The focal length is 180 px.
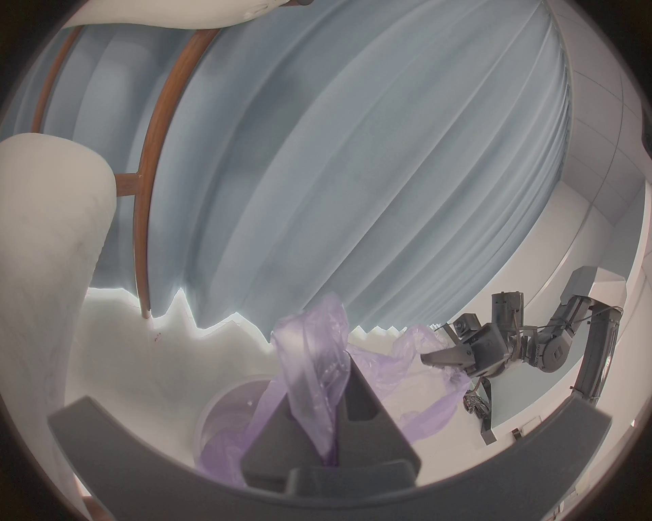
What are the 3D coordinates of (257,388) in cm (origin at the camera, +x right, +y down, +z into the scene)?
(-11.6, 21.8, 25.0)

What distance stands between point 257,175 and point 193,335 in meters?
0.47

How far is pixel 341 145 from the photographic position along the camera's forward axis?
0.31 meters

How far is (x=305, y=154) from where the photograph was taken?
0.881ft

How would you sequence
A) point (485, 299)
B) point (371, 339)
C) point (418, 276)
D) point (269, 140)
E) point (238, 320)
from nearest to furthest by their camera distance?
1. point (269, 140)
2. point (238, 320)
3. point (418, 276)
4. point (371, 339)
5. point (485, 299)

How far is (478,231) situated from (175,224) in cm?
104.8

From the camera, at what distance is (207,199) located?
0.32 m

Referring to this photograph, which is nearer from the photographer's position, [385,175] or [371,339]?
[385,175]

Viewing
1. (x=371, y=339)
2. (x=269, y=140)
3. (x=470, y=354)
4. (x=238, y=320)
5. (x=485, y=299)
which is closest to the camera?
(x=470, y=354)

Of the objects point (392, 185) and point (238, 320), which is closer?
point (392, 185)

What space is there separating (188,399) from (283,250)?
438 millimetres

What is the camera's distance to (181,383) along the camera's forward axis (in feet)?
0.96

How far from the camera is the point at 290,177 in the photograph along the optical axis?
0.942ft

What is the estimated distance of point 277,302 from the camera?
18.83 inches

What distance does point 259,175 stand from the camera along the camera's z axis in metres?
0.24

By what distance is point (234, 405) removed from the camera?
0.794 feet

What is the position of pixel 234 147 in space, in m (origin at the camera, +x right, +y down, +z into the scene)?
(-0.165, -0.207, 0.266)

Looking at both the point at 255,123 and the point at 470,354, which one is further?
the point at 255,123

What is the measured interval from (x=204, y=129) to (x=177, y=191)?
4.03 inches

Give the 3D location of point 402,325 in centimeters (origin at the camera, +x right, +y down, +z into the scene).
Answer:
(55.4, 45.9, 115.4)

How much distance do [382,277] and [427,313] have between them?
2.691 ft

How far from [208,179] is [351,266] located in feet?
1.35

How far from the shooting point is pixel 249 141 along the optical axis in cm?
25.2
